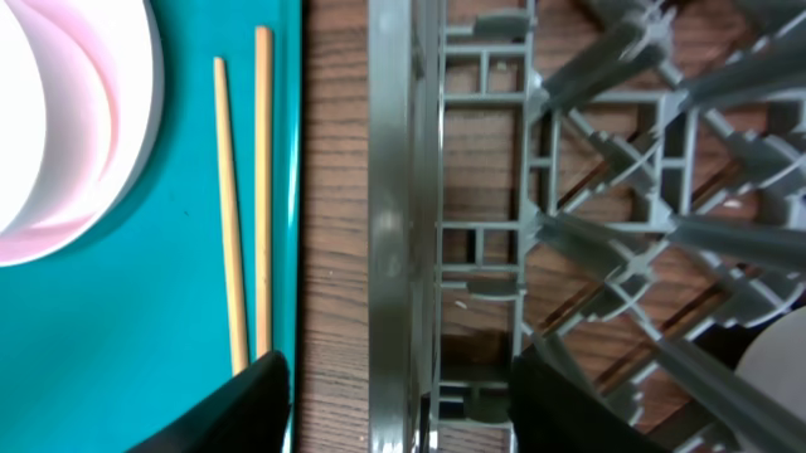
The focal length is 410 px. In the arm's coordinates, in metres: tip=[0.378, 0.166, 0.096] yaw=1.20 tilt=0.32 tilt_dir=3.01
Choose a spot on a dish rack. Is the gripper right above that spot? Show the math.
Dish rack: pixel (462, 394)
Where the gripper would land: (398, 374)
Error right in the picture ≈ 0.022 m
Error up in the picture ≈ -0.051 m
Picture right, in the arm's axes = (cos(yaw), sin(yaw)) = (cos(1.20), sin(1.20)) = (0.362, 0.932)
Picture up, in the arm's axes = (-sin(yaw), cos(yaw)) = (-0.932, 0.362)
Move = error right * picture right + error up * picture up = 0.022 * (0.362, 0.932) + (-0.051) * (-0.932, 0.362) = (0.055, 0.002) m
Goal = tip + move = (0.378, 0.166) + (0.055, 0.002) = (0.433, 0.168) m
Length of the move = sqrt(0.055^2 + 0.002^2) = 0.055 m
Lined up (within 0.02 m)? 0.055 >= 0.02, so no
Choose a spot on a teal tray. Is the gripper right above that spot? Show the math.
Teal tray: pixel (116, 337)
Where the gripper would land: (398, 374)
Error right in the picture ≈ -0.156 m
Error up in the picture ≈ -0.037 m, ignoring height (the point only appears above the landing spot because of the viewpoint)
Picture right, in the arm's axes = (cos(yaw), sin(yaw)) = (cos(1.20), sin(1.20)) = (0.362, 0.932)
Picture up, in the arm's axes = (-sin(yaw), cos(yaw)) = (-0.932, 0.362)
Move = error right * picture right + error up * picture up = -0.156 * (0.362, 0.932) + (-0.037) * (-0.932, 0.362) = (-0.022, -0.159) m
Goal = tip + move = (0.378, 0.166) + (-0.022, -0.159) = (0.356, 0.007) m
Length of the move = sqrt((-0.022)^2 + (-0.159)^2) = 0.161 m
Lined up (within 0.02 m)? 0.161 >= 0.02, so no
